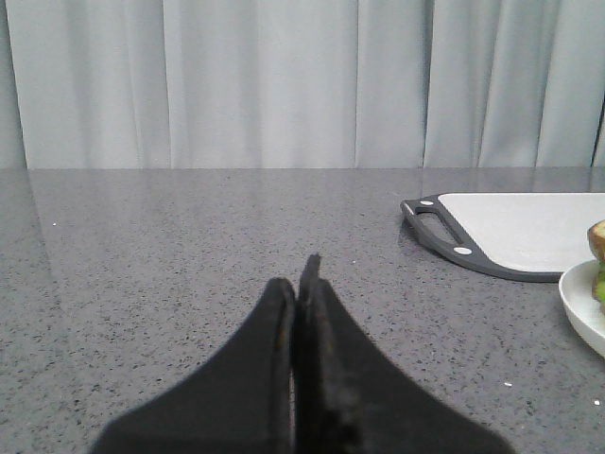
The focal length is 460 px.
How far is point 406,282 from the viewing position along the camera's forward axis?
1.246 feet

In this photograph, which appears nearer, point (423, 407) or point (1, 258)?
point (423, 407)

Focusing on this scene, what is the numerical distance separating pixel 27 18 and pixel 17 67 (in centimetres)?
7.7

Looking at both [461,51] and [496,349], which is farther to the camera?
[461,51]

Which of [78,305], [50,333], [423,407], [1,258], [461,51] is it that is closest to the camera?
[423,407]

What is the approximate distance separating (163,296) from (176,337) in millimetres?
60

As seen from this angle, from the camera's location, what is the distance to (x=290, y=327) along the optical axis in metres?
0.107

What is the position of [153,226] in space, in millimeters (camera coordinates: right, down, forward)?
(-166, 23, 515)

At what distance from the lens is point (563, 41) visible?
71.9cm

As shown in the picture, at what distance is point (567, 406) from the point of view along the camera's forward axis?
0.244 metres

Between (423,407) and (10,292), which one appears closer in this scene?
(423,407)

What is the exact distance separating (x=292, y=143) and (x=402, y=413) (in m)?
0.724

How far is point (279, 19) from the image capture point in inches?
28.05

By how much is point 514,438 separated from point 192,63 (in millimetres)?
669

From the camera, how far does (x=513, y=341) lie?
0.300 metres

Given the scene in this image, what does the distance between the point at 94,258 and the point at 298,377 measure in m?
0.381

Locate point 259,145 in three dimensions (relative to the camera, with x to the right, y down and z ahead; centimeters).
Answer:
(-7.4, -10.2, 77.7)

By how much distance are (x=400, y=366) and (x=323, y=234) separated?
0.732ft

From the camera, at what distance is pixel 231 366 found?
7.6 centimetres

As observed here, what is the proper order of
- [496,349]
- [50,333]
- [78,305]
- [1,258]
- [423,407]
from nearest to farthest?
[423,407] < [496,349] < [50,333] < [78,305] < [1,258]

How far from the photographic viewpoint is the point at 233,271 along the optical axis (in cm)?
40.3

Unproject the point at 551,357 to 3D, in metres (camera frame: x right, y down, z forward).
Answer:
(0.151, 0.092, 0.284)

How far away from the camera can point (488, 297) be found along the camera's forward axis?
356 mm
